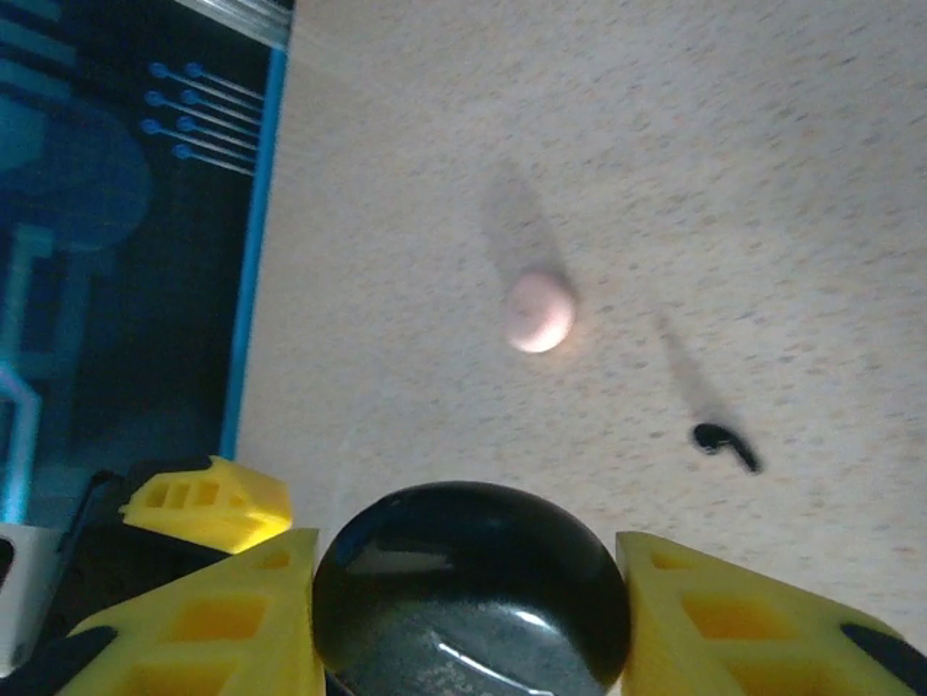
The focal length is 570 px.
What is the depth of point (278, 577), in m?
0.075
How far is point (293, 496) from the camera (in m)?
0.569
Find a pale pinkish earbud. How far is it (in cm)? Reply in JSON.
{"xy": [539, 303], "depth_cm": 32.7}
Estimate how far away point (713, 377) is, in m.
0.266
